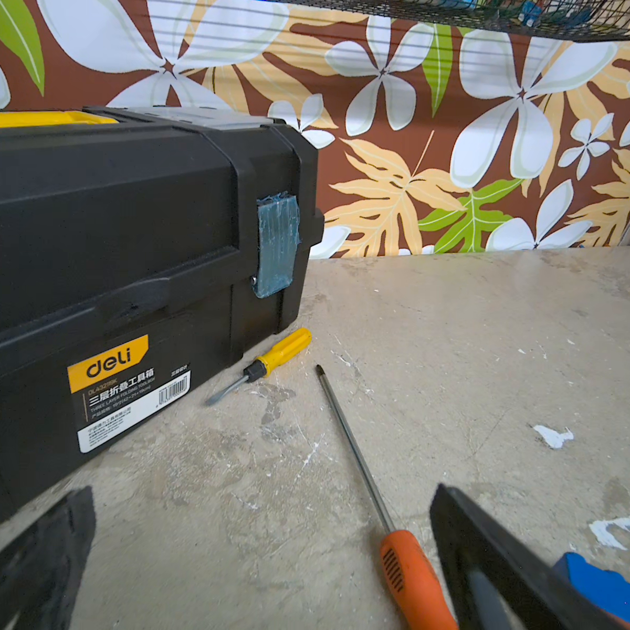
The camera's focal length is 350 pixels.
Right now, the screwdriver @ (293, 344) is twenty-four centimetres from the gripper tips.
